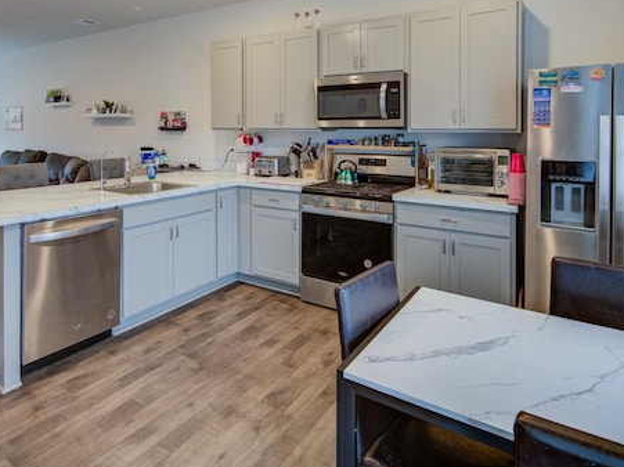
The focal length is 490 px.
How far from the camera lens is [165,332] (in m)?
3.31

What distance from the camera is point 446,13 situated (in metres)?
3.41

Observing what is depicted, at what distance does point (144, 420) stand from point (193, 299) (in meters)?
1.69

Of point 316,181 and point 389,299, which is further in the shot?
point 316,181

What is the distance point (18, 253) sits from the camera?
247 centimetres

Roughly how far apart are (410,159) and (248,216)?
142cm

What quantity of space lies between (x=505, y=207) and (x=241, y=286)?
7.61 feet

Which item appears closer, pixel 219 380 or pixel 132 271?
pixel 219 380

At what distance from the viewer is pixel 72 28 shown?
596cm

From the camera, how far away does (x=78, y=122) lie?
663 cm

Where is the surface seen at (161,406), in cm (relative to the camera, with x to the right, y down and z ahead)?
(-76, 88, 241)

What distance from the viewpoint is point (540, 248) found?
9.31ft

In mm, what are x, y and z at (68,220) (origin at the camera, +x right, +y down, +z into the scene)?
(-1388, -74, 2725)

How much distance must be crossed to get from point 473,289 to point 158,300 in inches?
85.6

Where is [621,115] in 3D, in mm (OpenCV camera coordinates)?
(1555, -591, 2553)

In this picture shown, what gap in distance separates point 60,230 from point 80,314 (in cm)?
55

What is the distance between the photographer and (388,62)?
3654 millimetres

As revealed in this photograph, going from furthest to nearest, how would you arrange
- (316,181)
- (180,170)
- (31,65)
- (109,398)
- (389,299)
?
1. (31,65)
2. (180,170)
3. (316,181)
4. (109,398)
5. (389,299)

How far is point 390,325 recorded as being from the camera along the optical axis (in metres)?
1.51

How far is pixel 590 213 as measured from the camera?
8.83 feet

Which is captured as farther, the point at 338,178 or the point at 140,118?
the point at 140,118

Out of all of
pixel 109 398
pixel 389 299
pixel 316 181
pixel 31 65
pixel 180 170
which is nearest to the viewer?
pixel 389 299

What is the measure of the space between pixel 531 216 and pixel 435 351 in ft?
5.90
